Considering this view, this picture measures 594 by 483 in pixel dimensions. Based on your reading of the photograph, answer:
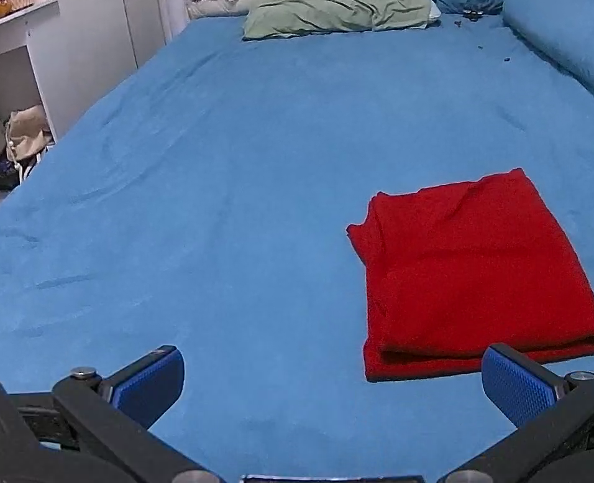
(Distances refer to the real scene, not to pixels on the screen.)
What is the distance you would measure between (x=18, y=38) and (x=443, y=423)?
1.238 metres

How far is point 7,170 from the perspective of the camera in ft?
3.798

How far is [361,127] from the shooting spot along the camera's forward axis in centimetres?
77.2

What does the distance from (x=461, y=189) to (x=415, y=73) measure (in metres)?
0.584

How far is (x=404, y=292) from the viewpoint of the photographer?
0.411 m

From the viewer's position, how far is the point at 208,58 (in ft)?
4.130

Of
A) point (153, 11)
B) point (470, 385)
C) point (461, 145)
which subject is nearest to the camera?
point (470, 385)

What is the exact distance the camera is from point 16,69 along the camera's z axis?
1.082 meters

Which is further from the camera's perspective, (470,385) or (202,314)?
(202,314)

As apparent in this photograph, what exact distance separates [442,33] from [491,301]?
119.1 cm

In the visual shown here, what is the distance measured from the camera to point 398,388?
35.4 cm

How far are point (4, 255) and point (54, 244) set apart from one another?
0.293 ft

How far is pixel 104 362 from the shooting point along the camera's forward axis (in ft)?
1.364

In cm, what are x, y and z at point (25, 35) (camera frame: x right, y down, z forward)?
(-70.3, -51.8, 95.0)

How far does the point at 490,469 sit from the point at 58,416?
86 mm

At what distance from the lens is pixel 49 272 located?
1.768ft

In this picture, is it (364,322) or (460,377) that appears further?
(364,322)

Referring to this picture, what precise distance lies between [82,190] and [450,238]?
22.50 inches

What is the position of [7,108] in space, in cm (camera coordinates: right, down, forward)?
(-87.0, -38.8, 114.4)

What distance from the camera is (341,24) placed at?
1375 millimetres

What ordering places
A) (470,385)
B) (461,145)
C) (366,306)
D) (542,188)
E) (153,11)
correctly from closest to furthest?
(470,385), (366,306), (542,188), (461,145), (153,11)

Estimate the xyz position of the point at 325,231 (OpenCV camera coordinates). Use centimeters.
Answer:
(3.3, -1.2, 54.0)
